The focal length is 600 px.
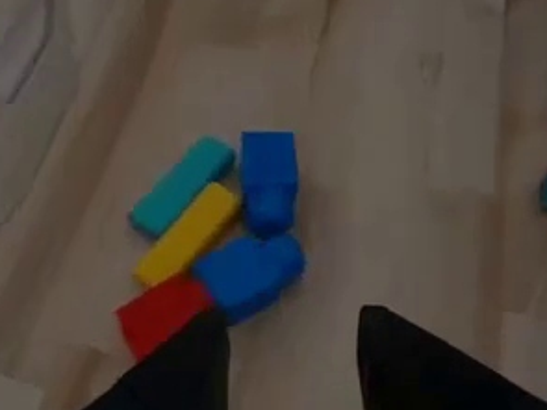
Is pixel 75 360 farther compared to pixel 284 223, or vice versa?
pixel 284 223

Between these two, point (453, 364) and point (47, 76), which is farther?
point (47, 76)

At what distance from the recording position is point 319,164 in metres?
0.395

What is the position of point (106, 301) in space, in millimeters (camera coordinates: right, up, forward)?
(-94, -54, 330)

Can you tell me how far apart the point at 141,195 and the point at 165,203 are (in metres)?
0.026

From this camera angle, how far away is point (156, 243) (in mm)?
352

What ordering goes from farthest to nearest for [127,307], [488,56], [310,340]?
[488,56] → [310,340] → [127,307]

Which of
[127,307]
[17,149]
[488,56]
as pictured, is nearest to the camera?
[127,307]

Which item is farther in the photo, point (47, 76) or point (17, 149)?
point (47, 76)

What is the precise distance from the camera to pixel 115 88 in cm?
41.7

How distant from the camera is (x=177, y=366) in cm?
7.9

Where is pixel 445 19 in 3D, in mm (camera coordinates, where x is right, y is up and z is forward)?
(134, 145, 483)

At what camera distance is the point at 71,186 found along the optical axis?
36.9cm

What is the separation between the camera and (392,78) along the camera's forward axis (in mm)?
442

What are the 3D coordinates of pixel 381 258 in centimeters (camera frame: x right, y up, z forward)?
(6.4, -3.2, 36.0)

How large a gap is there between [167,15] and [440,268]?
10.81 inches

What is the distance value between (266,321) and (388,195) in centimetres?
11.7

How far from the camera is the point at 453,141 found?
0.415 metres

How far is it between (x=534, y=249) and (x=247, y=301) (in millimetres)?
186

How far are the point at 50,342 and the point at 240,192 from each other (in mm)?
142

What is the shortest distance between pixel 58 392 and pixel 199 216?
0.122m

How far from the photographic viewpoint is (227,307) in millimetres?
302

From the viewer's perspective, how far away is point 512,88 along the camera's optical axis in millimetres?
447
